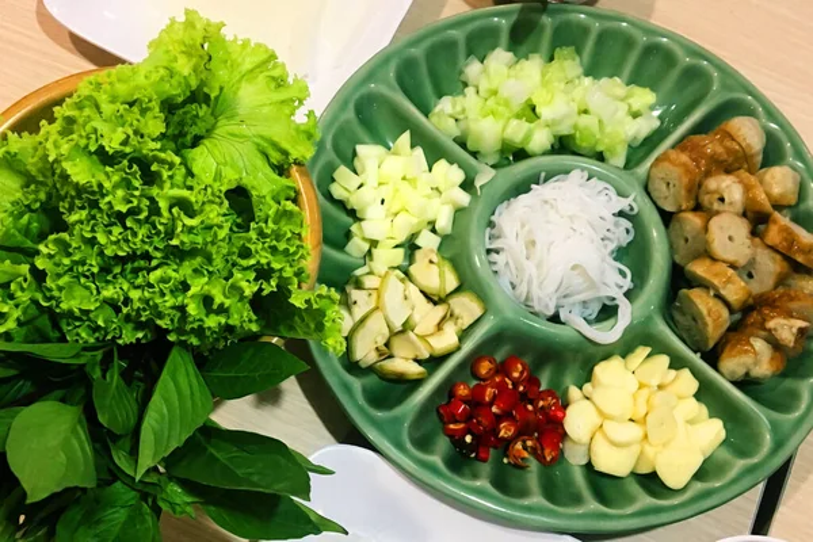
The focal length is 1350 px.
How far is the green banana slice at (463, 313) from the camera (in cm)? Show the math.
Endpoints: (455, 293), (471, 324)
True size ≈ 1.8 cm
Size in pixels = √((471 - 455)² + (324 - 293)²) = 35 px
Depth = focal length · true size / size in pixels = 1350 · 1.8 / 35 = 69.4 cm
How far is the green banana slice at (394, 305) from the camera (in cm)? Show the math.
Endpoints: (385, 273), (401, 329)
True size ≈ 3.0 cm
Size in pixels = √((401 - 385)² + (329 - 273)²) = 58 px
Depth = focal length · true size / size in pixels = 1350 · 3.0 / 58 = 69.8 cm
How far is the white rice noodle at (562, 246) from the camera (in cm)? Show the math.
Endpoints: (584, 170), (584, 336)
True size ≈ 9.1 cm
Size in pixels = 336 - 170 = 166 px
Depth = focal length · true size / size in pixels = 1350 · 9.1 / 166 = 74.0 cm
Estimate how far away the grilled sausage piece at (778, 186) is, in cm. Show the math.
Endpoints: (756, 177), (800, 177)
True size ≈ 2.3 cm
Size in pixels = 800 - 756 = 44 px
Depth = focal length · true size / size in pixels = 1350 · 2.3 / 44 = 70.6 cm
